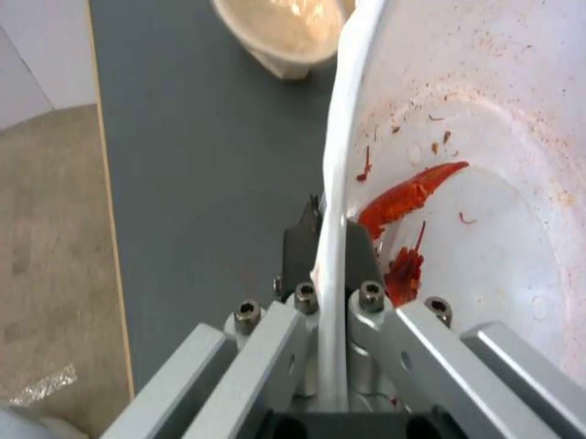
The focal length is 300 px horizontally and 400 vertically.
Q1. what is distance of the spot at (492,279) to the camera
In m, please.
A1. 0.17 m

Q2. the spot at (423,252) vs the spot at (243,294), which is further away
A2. the spot at (243,294)

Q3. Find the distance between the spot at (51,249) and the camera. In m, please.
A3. 1.06 m

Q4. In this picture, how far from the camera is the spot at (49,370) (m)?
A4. 0.92 m

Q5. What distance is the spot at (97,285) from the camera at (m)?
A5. 1.02 m

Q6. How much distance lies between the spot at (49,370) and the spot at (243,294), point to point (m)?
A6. 0.97 m

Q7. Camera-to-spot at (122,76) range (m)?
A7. 0.42 m

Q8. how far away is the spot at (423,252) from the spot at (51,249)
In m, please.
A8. 1.30 m

